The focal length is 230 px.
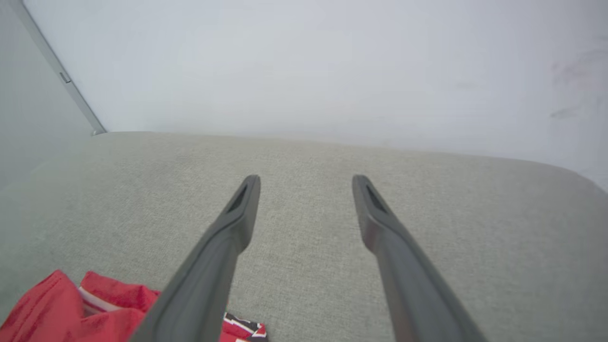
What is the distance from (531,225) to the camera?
0.884 feet

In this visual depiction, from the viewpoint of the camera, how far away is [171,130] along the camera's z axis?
80.8 centimetres

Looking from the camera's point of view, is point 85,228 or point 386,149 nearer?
point 85,228

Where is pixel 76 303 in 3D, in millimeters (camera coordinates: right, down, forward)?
(-191, 113, 184)

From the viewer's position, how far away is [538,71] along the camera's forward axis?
42.3cm

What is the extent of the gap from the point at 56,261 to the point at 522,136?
2.802ft

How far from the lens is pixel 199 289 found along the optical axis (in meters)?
0.060

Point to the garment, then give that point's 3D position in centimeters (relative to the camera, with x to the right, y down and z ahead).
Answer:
(57,303), at (-20.9, 11.5, 18.3)

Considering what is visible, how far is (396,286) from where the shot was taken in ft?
0.213

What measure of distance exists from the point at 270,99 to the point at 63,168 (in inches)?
18.90

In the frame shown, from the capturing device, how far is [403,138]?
1.926 ft

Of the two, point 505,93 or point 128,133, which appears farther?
point 128,133

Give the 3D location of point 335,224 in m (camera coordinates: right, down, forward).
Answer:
(0.039, 0.069, 0.288)

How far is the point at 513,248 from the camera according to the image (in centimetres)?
24.8

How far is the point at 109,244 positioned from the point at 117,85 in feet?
2.277

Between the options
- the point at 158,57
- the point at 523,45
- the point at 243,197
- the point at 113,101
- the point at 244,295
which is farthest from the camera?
the point at 113,101

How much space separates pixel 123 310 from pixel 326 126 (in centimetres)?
53.8

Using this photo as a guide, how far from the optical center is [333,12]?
0.461 m
